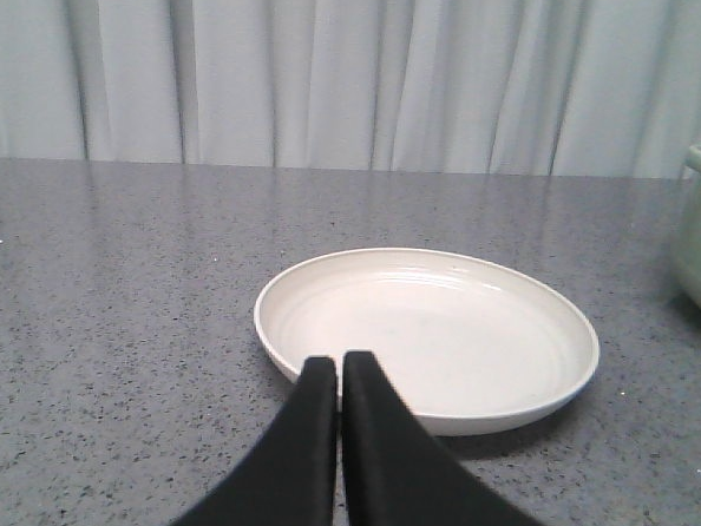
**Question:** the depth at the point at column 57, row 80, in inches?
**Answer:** 28.1 in

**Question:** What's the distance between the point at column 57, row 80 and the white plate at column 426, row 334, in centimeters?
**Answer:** 59.8 cm

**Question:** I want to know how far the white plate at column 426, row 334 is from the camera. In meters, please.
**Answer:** 0.371 m

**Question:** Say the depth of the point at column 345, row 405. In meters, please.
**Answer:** 0.101 m

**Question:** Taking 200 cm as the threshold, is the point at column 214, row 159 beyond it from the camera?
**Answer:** no

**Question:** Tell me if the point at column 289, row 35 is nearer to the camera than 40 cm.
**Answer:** no

